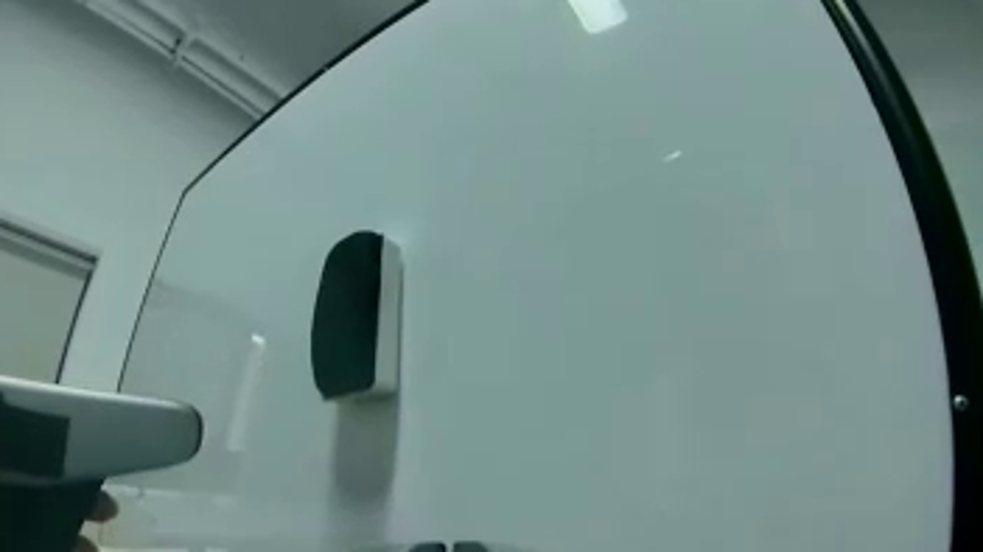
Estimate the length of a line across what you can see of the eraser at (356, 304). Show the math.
Real span ≈ 10.8 cm
Endpoints: (354, 397), (359, 232)
Span in pixels = √((359 − 354)² + (397 − 232)²) = 165 px
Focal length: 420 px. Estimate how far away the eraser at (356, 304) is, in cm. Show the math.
Depth = focal length × real span ÷ span in pixels = 420 × 10.8 ÷ 165 = 27.5 cm
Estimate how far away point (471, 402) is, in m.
0.23
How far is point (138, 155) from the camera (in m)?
1.77
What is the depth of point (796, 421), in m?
0.13
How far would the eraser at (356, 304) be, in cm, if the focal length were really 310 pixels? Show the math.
Depth = focal length × real span ÷ span in pixels = 310 × 10.8 ÷ 165 = 20.3 cm
